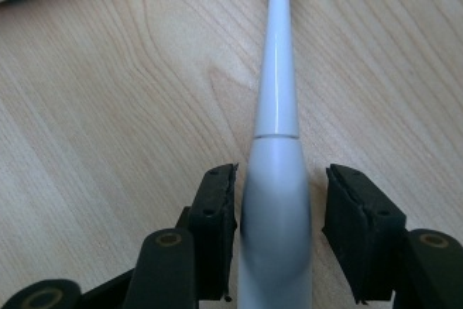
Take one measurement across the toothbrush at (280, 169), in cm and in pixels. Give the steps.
Physical size: about 1.7 cm
Endpoints: (247, 169), (305, 169)
Size in pixels = 305 - 247 = 58 px
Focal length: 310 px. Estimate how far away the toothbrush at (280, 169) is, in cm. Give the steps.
Distance = focal length * physical size / size in pixels = 310 * 1.7 / 58 = 9.1 cm
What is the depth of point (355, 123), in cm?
11.7
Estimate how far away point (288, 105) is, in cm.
10.3
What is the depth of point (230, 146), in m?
0.119
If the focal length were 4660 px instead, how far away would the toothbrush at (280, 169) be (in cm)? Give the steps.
Distance = focal length * physical size / size in pixels = 4660 * 1.7 / 58 = 136.6 cm
